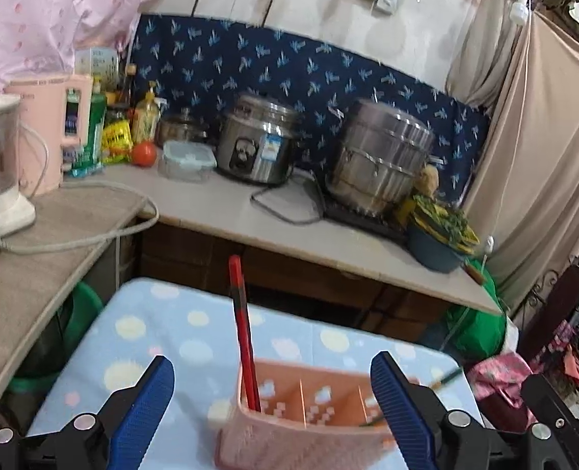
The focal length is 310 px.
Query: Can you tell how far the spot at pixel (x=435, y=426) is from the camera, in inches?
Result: approximately 2.6 in
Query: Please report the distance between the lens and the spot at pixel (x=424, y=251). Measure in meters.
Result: approximately 0.871 m
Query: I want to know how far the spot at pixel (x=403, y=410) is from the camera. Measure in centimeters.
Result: approximately 8.0 cm
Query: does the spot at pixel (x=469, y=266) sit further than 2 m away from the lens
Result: no
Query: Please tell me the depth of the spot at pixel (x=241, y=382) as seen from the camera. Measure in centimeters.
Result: approximately 23.2 cm
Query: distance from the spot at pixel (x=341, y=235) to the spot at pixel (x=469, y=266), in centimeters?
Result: approximately 52.9 cm
